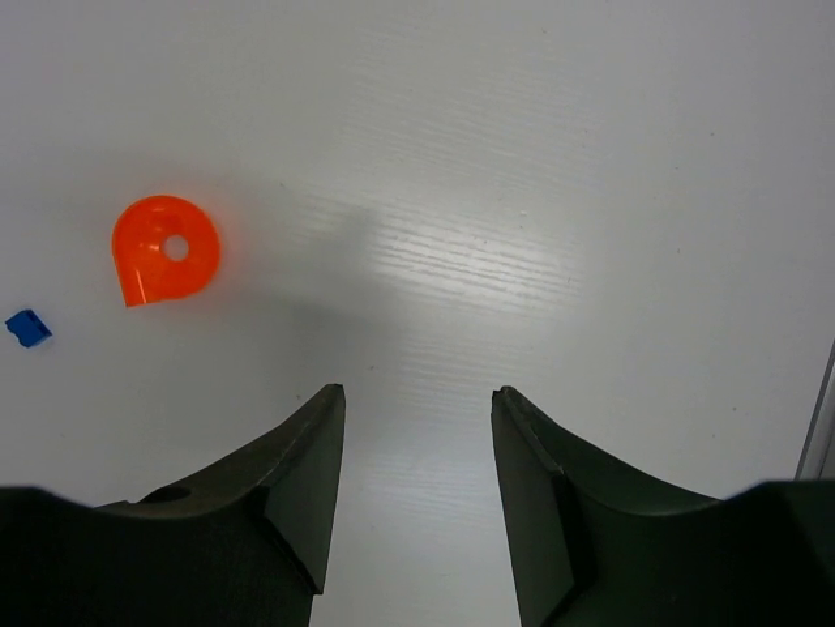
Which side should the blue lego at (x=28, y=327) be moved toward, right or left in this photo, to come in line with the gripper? Right
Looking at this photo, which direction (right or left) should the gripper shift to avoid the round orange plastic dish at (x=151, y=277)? Right
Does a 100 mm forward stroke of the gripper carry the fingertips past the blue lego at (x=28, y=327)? Yes
